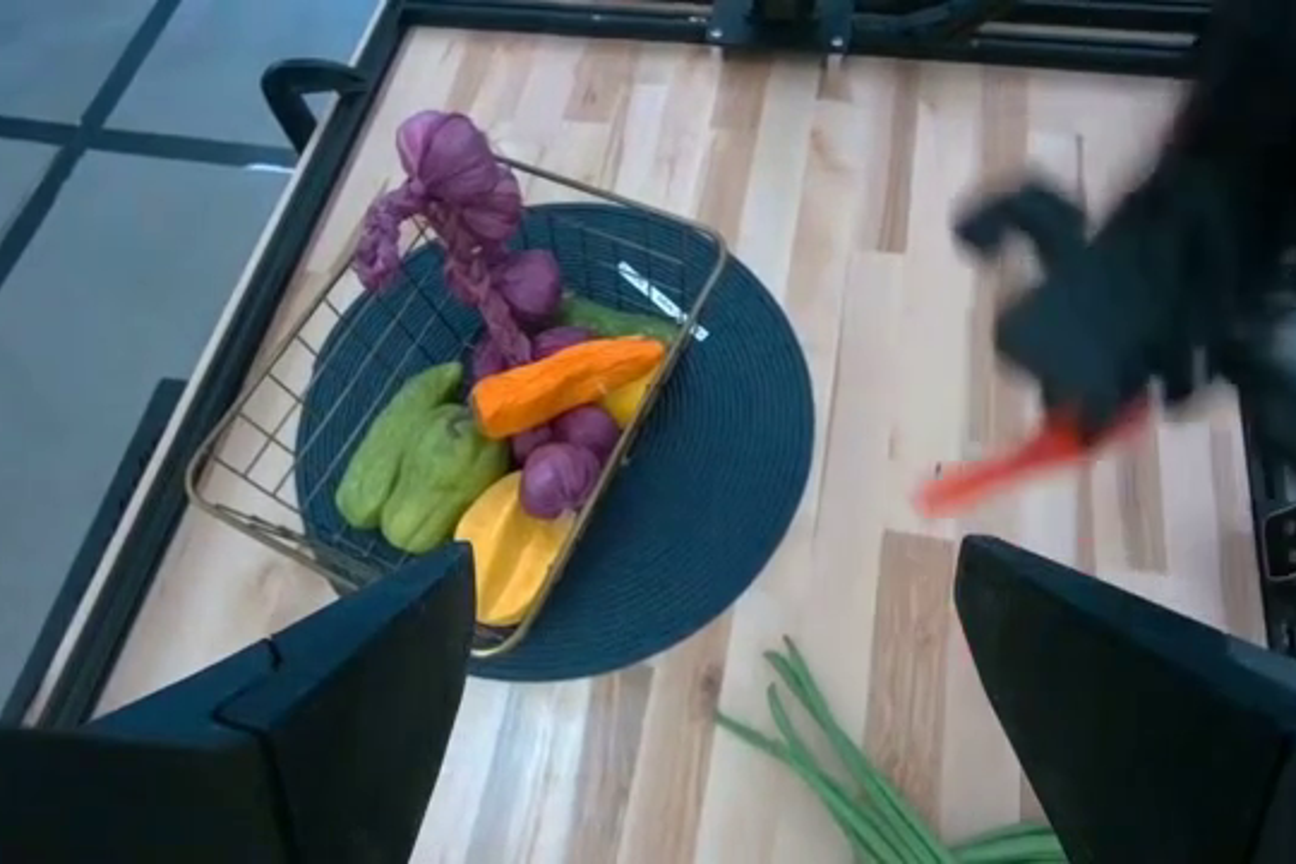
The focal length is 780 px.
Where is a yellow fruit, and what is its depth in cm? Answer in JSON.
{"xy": [517, 541], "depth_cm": 47.1}
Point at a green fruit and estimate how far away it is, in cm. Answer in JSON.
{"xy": [373, 471], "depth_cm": 51.6}
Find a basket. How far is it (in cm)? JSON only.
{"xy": [644, 260], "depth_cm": 62.2}
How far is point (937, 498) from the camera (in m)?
0.52
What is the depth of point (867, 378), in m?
0.56
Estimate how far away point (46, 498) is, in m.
1.54
